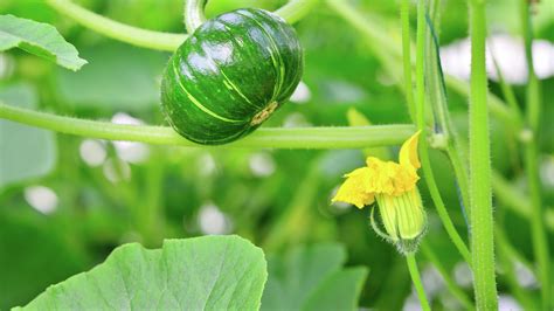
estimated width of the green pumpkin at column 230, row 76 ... 115 mm
